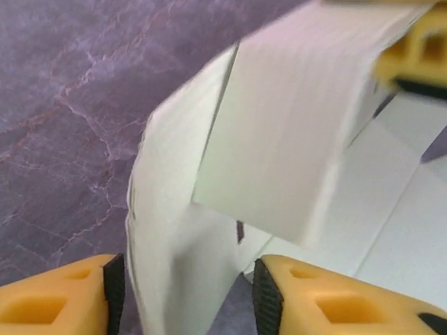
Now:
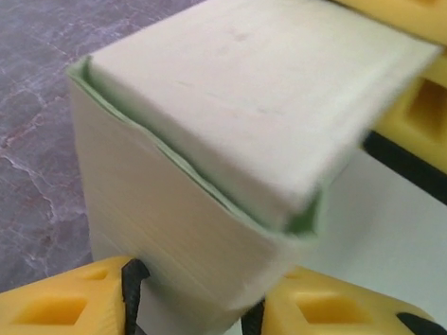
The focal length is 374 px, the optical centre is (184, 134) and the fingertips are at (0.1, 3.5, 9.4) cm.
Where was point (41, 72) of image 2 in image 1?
[88, 33]
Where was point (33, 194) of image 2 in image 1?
[91, 136]
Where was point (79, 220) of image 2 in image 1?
[130, 161]
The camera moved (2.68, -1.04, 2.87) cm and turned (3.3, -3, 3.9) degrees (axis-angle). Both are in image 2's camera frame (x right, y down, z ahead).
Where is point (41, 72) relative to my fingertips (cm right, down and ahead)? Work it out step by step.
In image 1: (88, 33)
Lens distortion: small
Without the rotation = (88, 33) rotated by (-3.3, 3, -3.9) degrees = (104, 63)
Disparity in x = 104 − 41 = 63 px
Pixels from centre = 104 − 184 = -80 px
Depth = (focal length × move right − pixels from centre × move ahead) ÷ disparity = (374 × 2.68 − (-80) × 2.87) ÷ 63 = (1002.32 − (-229.6)) ÷ 63 = 1231.92 ÷ 63 = 19.6 cm
Right of the camera = (x − centre x) × depth ÷ focal length = (41 − 184) × 19.6 ÷ 374 = -7.5 cm
Down from the camera = (y − centre y) × depth ÷ focal length = (72 − 134) × 19.6 ÷ 374 = -3.2 cm
Offset = (right, down, depth) − fingertips = (-7.5, -3.2, 19.6) − (0.1, 3.5, 9.4) = (-7.6, -6.7, 10.2) cm
Is that point where the fingertips would close? no
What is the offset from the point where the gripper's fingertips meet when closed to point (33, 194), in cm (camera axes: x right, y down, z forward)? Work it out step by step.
In image 1: (91, 136)
Lens distortion: small
Without the rotation = (91, 136) rotated by (-3.3, 3, -3.9) degrees = (112, 163)
Disparity in x = 112 − 33 = 79 px
Pixels from centre = 112 − 184 = -72 px
Depth = (focal length × move right − pixels from centre × move ahead) ÷ disparity = (374 × 2.68 − (-72) × 2.87) ÷ 79 = (1002.32 − (-206.64)) ÷ 79 = 1208.96 ÷ 79 = 15.3 cm
Right of the camera = (x − centre x) × depth ÷ focal length = (33 − 184) × 15.3 ÷ 374 = -6.2 cm
Down from the camera = (y − centre y) × depth ÷ focal length = (194 − 134) × 15.3 ÷ 374 = 2.5 cm
Offset = (right, down, depth) − fingertips = (-6.2, 2.5, 15.3) − (0.1, 3.5, 9.4) = (-6.3, -1.0, 5.9) cm
Is that point where the fingertips would close? no
